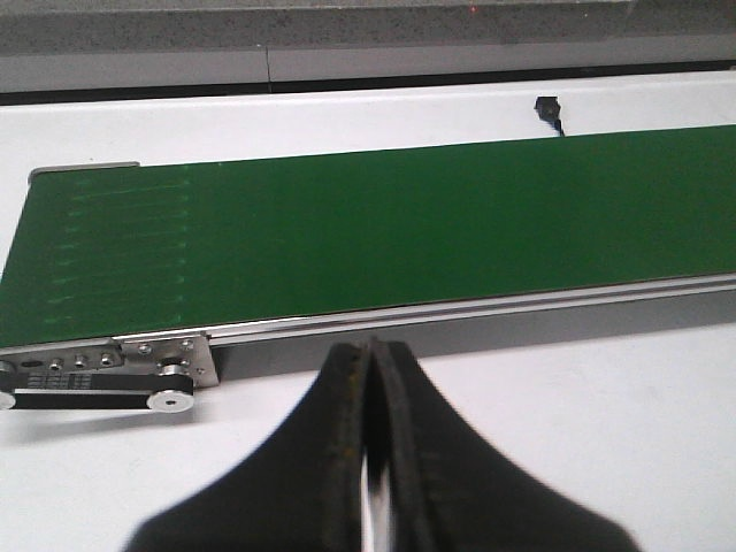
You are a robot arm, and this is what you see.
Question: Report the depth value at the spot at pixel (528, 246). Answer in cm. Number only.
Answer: 39.1

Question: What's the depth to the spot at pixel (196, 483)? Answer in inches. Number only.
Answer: 13.8

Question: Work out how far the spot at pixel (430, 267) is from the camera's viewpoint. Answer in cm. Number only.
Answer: 37.8

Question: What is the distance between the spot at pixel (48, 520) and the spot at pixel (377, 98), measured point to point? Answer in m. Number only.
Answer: 0.464

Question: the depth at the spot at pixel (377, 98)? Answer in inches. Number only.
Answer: 23.8

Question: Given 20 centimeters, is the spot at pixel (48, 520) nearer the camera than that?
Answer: No.

